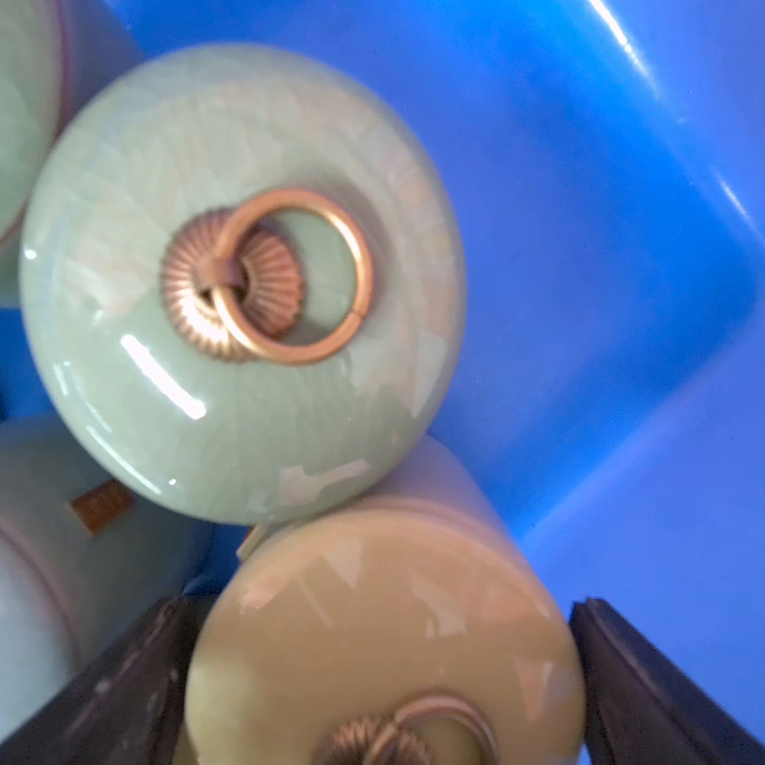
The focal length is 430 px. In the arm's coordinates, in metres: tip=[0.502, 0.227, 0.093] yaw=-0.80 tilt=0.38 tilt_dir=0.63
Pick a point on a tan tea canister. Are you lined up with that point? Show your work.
Tan tea canister: at (379, 660)
Spot straight below the gripper: (392, 625)
Gap right in the image ≈ -0.004 m
Gap up in the image ≈ 0.012 m, ignoring height (the point only appears below the landing spot because of the viewpoint)
Image right, in the arm's axes = (cos(yaw), sin(yaw)) = (cos(-0.80), sin(-0.80)) = (0.697, -0.717)
Image up, in the arm's axes = (-sin(yaw), cos(yaw)) = (0.717, 0.697)
Move = gap right × image right + gap up × image up = -0.004 × (0.697, -0.717) + 0.012 × (0.717, 0.697) = (0.006, 0.011) m
Goal = tip + move = (0.502, 0.227) + (0.006, 0.011) = (0.508, 0.238) m
Distance to move = √(0.006² + 0.011²) = 0.013 m
Lined up (within 0.02 m)? 0.013 < 0.02, so yes
